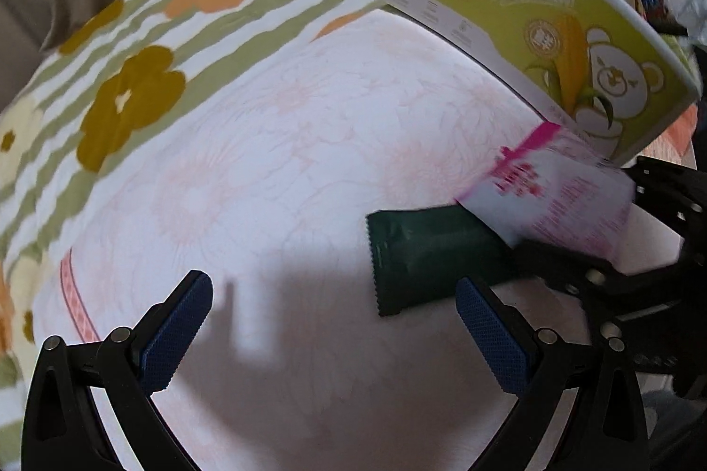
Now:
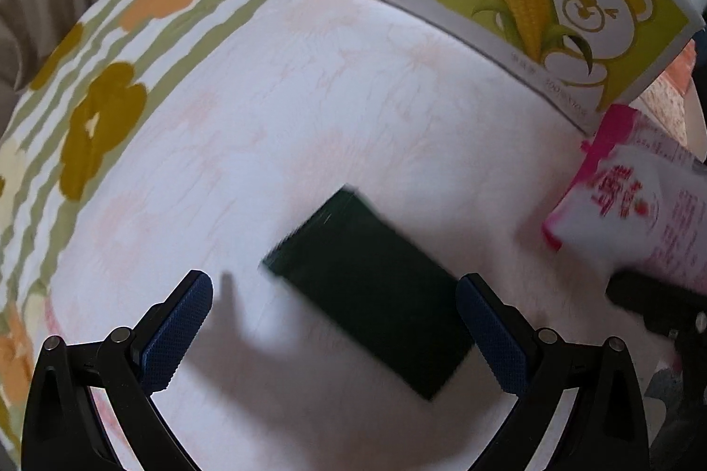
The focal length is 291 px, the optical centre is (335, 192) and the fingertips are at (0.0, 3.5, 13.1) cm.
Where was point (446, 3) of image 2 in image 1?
[506, 56]
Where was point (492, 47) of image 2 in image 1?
[535, 98]
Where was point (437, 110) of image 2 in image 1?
[493, 141]
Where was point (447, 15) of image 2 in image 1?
[504, 66]
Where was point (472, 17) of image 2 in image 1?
[525, 71]
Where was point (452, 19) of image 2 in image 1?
[507, 70]
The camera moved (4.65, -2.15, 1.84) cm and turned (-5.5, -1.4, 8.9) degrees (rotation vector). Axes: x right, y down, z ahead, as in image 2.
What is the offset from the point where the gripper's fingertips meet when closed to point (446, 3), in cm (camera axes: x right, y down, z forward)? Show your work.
In image 1: (506, 56)
Lens distortion: too large to triangulate
Depth by eye ≈ 14.3 cm
Right of the camera ≈ 6.9 cm
Down from the camera ≈ -11.7 cm
Offset = (right, down, depth) - fingertips = (6.9, -11.7, 14.3) - (0.0, 3.5, 13.1) = (6.9, -15.2, 1.2) cm
Is that point where the fingertips would close? no
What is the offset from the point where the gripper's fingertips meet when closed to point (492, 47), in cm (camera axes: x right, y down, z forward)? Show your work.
In image 1: (535, 98)
Lens distortion: too large to triangulate
Depth by eye ≈ 14.7 cm
Right of the camera ≈ 9.9 cm
Down from the camera ≈ -9.1 cm
Offset = (right, down, depth) - fingertips = (9.9, -9.1, 14.7) - (0.0, 3.5, 13.1) = (9.9, -12.6, 1.6) cm
Is that point where the fingertips would close? no
